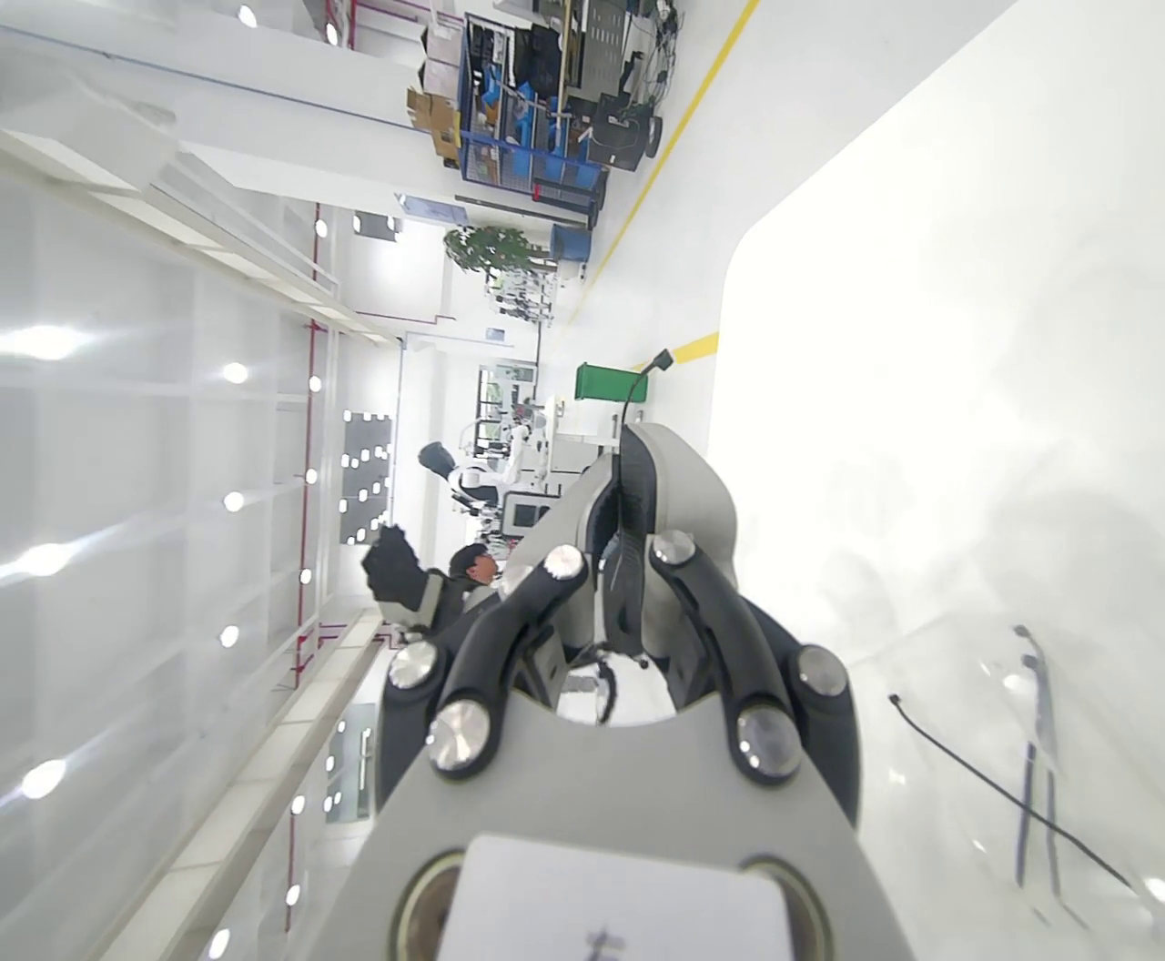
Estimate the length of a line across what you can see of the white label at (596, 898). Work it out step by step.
True span ≈ 3.5 cm
Edges: (453, 898), (784, 898)
Span in the image = 784 − 453 = 331 px
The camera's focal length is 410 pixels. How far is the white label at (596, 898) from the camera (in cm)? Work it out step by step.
Depth = focal length × true span ÷ span in the image = 410 × 3.5 ÷ 331 = 4.3 cm
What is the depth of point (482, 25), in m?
3.766
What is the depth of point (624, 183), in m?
3.696
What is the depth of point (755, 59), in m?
1.753
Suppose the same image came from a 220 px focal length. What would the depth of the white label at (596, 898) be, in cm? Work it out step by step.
Depth = focal length × true span ÷ span in the image = 220 × 3.5 ÷ 331 = 2.3 cm
